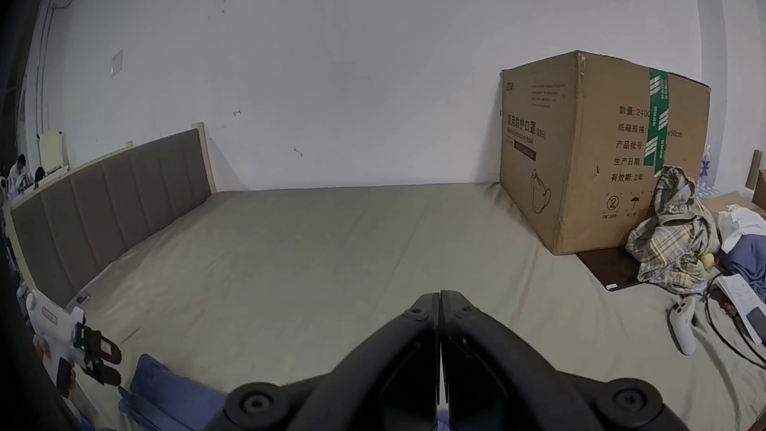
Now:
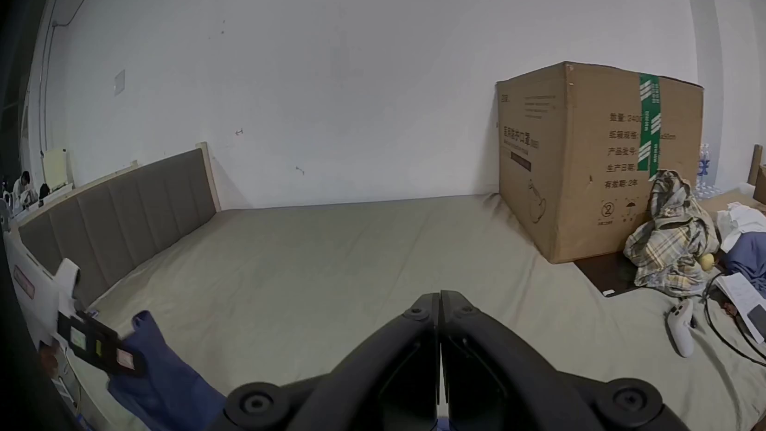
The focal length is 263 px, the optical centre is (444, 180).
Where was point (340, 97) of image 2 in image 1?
[341, 79]
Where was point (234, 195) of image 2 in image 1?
[230, 176]
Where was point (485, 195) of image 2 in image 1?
[486, 183]
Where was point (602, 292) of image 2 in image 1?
[605, 285]
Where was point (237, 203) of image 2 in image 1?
[233, 185]
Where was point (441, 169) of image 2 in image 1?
[442, 156]
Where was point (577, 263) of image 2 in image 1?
[579, 255]
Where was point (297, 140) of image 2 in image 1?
[296, 122]
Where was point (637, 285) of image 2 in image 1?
[639, 280]
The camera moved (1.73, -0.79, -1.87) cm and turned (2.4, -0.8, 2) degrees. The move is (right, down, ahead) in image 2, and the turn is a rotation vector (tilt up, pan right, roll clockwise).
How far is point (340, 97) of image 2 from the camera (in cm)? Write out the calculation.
Match in image 1: (341, 79)
Lens distortion: too large to triangulate
Estimated depth ≈ 103.9 cm
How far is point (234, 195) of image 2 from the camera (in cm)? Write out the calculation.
Match in image 1: (230, 176)
Lens distortion: too large to triangulate
Estimated depth ≈ 111.2 cm
